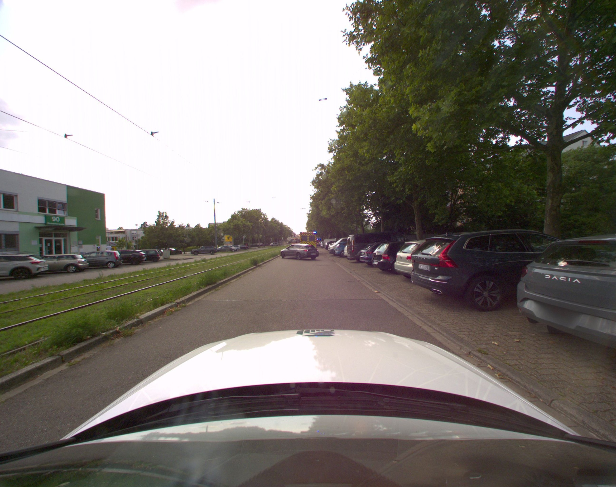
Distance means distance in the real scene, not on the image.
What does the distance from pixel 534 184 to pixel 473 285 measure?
1471cm

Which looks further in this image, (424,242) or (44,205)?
(44,205)

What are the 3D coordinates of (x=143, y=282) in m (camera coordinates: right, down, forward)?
(-7.16, 1.67, 9.75)

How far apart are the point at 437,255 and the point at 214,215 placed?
4893cm

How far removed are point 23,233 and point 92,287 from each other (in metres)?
25.8

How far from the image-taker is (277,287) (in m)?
8.04

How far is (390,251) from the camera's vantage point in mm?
10225

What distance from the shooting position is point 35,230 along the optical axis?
24628 mm

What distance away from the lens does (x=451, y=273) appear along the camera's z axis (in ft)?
15.9

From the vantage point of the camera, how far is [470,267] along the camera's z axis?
4750 mm

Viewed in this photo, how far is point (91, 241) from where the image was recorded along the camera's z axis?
1222 inches

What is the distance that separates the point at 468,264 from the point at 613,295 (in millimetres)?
2368

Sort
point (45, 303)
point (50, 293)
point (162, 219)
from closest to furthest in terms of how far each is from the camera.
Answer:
point (45, 303), point (50, 293), point (162, 219)

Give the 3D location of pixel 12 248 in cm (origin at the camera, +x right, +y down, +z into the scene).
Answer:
(-2958, 59, 2273)

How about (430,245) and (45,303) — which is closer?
(430,245)

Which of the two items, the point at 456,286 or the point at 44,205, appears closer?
the point at 456,286

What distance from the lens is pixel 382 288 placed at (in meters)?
7.52

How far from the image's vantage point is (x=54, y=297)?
23.3ft

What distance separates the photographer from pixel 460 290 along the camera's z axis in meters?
4.78

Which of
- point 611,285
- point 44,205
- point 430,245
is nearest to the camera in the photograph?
point 611,285

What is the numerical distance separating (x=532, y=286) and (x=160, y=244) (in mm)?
47077

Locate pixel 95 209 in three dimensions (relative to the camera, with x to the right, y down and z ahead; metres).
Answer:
(-30.69, -4.53, 32.56)

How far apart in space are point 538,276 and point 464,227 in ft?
82.0
